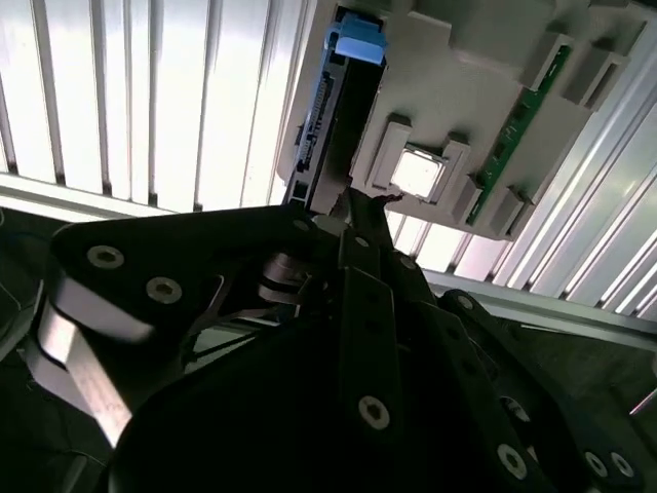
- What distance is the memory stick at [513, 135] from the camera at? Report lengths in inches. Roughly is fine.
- 11 in.
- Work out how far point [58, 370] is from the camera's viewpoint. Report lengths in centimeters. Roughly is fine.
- 8 cm.
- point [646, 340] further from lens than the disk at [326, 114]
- Yes.
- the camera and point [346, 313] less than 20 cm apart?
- Yes.
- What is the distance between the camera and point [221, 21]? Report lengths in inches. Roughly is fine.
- 11 in.
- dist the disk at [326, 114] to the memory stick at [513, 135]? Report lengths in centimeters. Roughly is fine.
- 19 cm.
